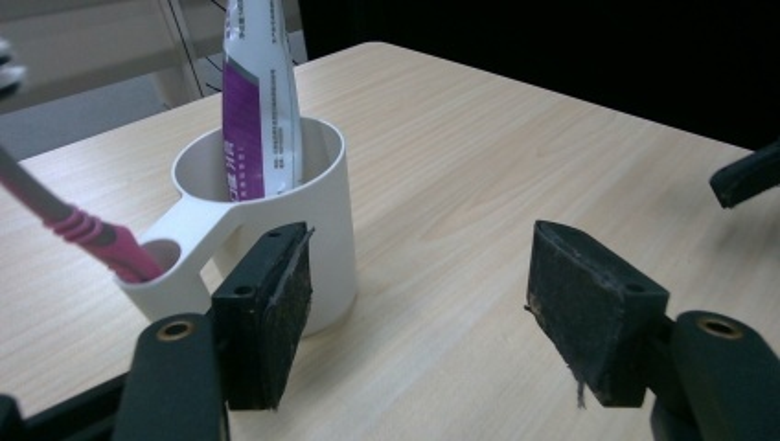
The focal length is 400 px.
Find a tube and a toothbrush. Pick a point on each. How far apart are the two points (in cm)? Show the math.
Tube: at (262, 101), depth ≈ 17.7 cm
Toothbrush: at (91, 236), depth ≈ 10.4 cm
Difference across the image ≈ 6.1 cm
Depth difference = 17.7 − 10.4 = 7.3 cm
Total distance = √(difference across the image² + depth difference²) = √(6.1² + 7.3²) = 9.5 cm
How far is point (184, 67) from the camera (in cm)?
149.0
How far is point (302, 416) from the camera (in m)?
0.18
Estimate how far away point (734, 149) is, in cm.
35.4
